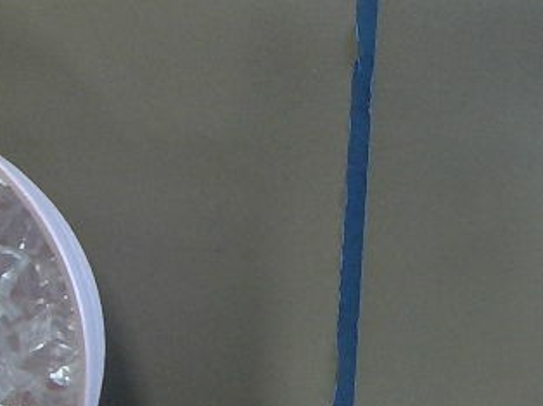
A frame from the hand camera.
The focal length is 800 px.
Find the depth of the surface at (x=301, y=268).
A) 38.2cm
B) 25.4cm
A
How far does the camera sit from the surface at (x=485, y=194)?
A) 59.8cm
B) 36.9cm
B
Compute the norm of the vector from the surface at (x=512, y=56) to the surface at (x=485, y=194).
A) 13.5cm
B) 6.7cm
B
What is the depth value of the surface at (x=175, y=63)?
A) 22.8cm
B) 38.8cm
B
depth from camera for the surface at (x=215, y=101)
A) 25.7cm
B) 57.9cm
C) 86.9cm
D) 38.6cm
D
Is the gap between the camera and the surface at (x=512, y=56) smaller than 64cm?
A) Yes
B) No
A
